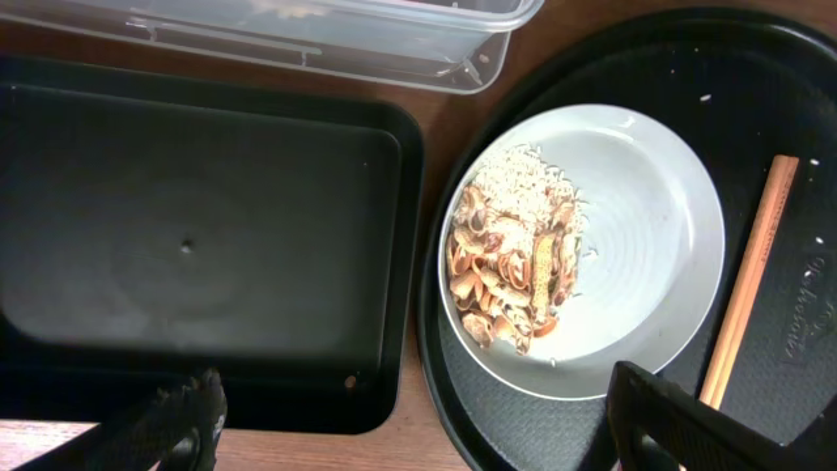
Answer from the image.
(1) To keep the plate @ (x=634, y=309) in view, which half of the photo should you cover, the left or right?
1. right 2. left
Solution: 2.
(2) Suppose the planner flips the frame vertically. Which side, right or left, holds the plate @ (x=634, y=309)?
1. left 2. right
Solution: 2.
